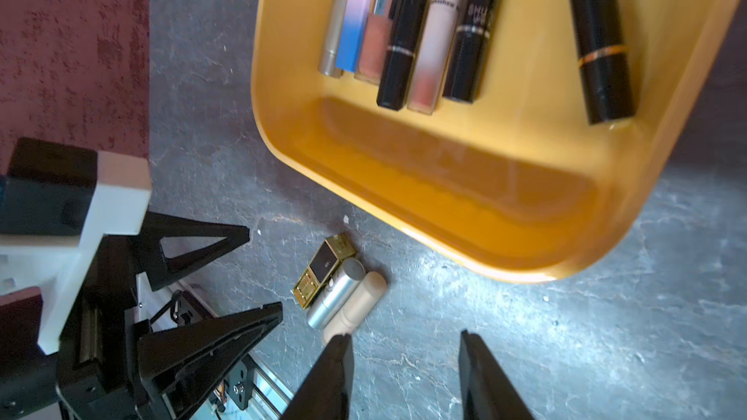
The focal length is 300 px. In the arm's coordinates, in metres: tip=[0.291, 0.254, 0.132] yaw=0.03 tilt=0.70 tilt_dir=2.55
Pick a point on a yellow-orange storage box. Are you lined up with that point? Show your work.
Yellow-orange storage box: at (442, 240)
Where the gripper would land, going straight down: (510, 252)
Offset right in the picture ≈ -0.016 m
Offset up in the picture ≈ 0.020 m
Picture right, in the arm's axes = (cos(yaw), sin(yaw)) = (cos(0.03), sin(0.03)) = (1.000, 0.030)
Picture up, in the arm's axes = (-sin(yaw), cos(yaw)) = (-0.030, 1.000)
Move = offset right × picture right + offset up × picture up = -0.016 × (1.000, 0.030) + 0.020 × (-0.030, 1.000) = (-0.017, 0.020) m
Target = tip + move = (0.291, 0.254) + (-0.017, 0.020) = (0.274, 0.274) m
Distance to move = √((-0.017)² + 0.020²) = 0.026 m
Lined up (within 0.02 m)? 0.026 ≥ 0.02, so no
